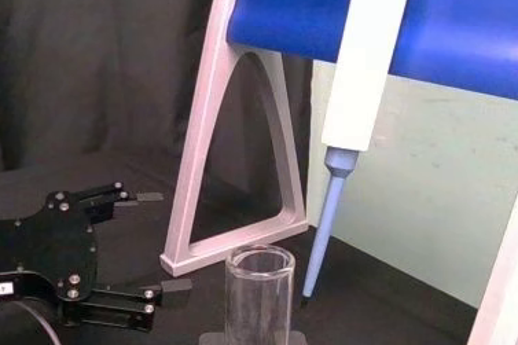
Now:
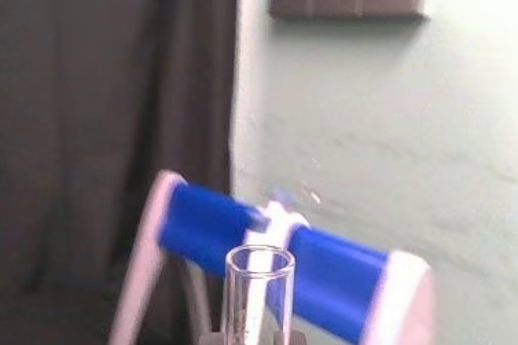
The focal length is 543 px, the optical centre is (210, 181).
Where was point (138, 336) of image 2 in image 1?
[211, 188]
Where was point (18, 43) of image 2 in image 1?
out of view
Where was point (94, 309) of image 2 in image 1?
[160, 165]
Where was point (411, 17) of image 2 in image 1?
out of view
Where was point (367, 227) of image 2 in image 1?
hidden
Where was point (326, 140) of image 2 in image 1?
out of view
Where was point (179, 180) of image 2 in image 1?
out of view
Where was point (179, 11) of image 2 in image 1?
out of view
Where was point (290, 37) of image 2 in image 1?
out of view
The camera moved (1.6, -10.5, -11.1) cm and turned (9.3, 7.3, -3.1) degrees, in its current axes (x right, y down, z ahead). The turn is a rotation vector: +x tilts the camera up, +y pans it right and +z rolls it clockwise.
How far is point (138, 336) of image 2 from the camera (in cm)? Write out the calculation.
Same point in image 1: (211, 188)
Lens distortion: small
Corrected for the turn = (211, 188) rotated by (-9.3, -7.3, 3.1) degrees = (138, 276)
Shift in y = 276 − 336 = -60 px
Pixels from centre = 276 − 181 = 95 px
Depth = (focal length × move down − pixels from centre × move ahead) ÷ shift = (543 × (-10.5) − 95 × (-11.1)) ÷ (-60) = (-5701.5 − (-1054.5)) ÷ (-60) = -4647 ÷ (-60) = 77.5 cm
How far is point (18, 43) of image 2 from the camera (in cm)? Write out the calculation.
Same point in image 1: out of view, so can't triangulate
Depth ≈ 75.3 cm
